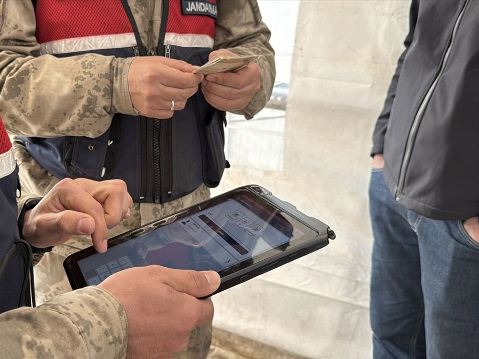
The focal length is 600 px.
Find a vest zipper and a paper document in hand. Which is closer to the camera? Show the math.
Vest zipper: at (156, 154), depth ≈ 98.7 cm
Paper document in hand: at (226, 65), depth ≈ 85.6 cm
Compare the depths: 85.6 < 98.7
Closer to the camera: paper document in hand
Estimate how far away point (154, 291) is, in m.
0.627
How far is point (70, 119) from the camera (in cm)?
90.3
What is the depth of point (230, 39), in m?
1.106
